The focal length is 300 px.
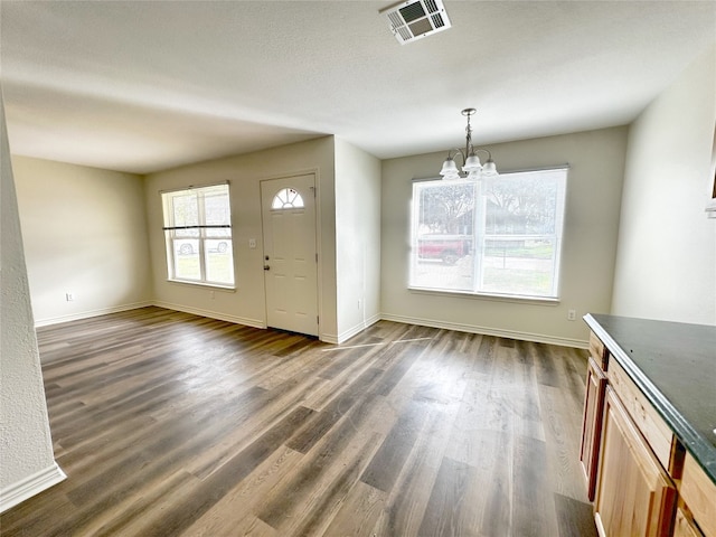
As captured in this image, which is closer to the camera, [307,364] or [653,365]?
[653,365]

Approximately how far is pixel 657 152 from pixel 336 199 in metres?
2.84

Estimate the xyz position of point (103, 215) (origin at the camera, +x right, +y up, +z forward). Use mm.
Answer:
(-4270, 892, 4961)

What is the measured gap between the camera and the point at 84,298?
4777 mm

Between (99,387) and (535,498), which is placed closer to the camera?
(535,498)

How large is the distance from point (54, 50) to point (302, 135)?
1987 mm

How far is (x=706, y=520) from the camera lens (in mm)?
625

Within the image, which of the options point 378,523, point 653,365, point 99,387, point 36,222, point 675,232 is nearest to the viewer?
point 653,365

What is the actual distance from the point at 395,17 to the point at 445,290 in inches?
124

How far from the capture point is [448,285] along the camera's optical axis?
4066mm

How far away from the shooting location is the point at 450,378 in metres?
2.71

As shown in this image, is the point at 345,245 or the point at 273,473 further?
the point at 345,245

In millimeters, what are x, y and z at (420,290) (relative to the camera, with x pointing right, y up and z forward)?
(884, -311, 4211)

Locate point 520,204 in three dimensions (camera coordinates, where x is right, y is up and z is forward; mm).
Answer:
(1956, 773, 3553)

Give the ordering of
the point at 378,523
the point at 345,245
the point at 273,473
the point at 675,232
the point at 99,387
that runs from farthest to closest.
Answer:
the point at 345,245
the point at 99,387
the point at 675,232
the point at 273,473
the point at 378,523

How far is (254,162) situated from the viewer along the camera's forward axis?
3955 millimetres

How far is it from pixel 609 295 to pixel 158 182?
6773mm

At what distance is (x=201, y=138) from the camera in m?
3.37

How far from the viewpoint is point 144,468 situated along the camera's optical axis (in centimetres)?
169

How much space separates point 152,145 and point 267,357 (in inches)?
117

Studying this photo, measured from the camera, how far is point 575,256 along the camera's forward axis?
3.33 m

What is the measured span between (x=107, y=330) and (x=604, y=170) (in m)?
6.49

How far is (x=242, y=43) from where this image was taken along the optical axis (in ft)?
5.65
